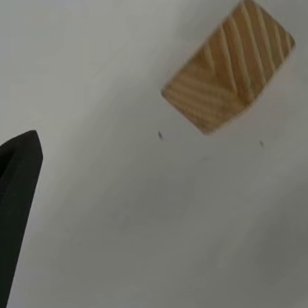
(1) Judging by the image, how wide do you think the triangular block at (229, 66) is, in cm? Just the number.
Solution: 2.6
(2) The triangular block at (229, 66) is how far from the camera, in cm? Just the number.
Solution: 15.4
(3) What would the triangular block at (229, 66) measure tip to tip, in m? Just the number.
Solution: 0.048
